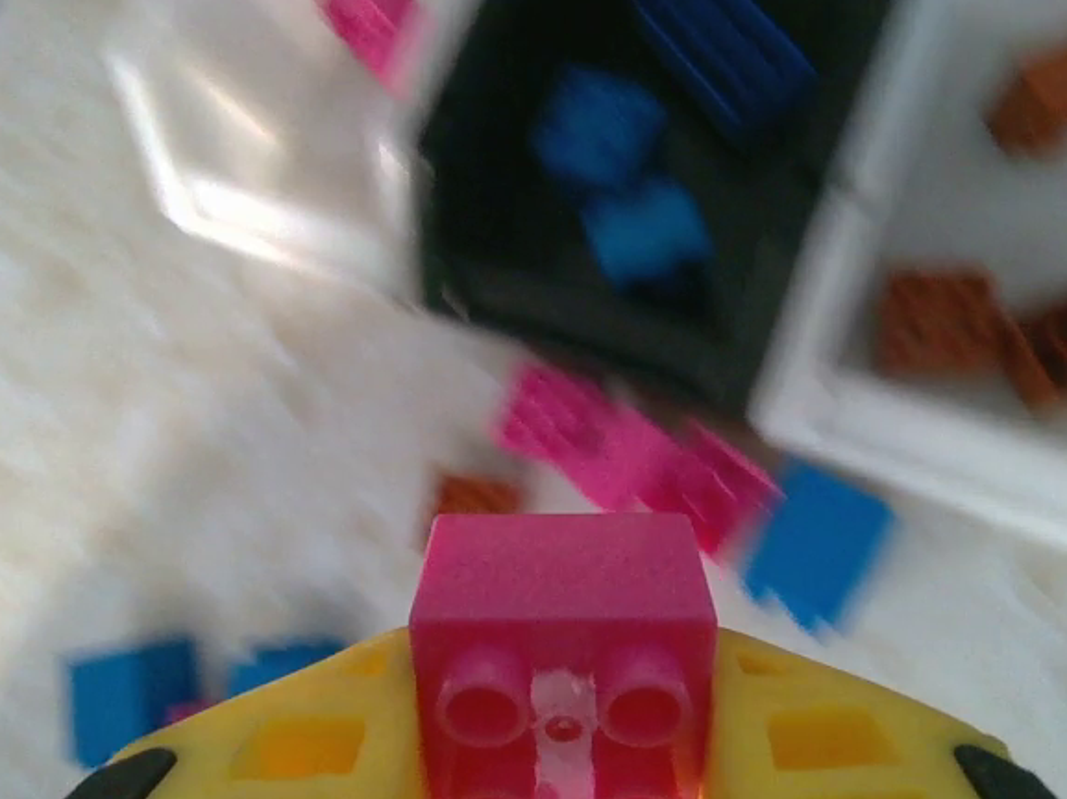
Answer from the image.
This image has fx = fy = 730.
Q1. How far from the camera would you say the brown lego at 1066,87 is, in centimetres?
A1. Approx. 21.2 centimetres

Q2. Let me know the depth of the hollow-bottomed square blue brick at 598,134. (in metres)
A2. Approx. 0.239 metres

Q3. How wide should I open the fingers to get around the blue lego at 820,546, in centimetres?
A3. Approx. 2.9 centimetres

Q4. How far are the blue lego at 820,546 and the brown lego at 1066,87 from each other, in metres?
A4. Approx. 0.153 metres

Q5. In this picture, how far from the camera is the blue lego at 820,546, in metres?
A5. Approx. 0.208 metres

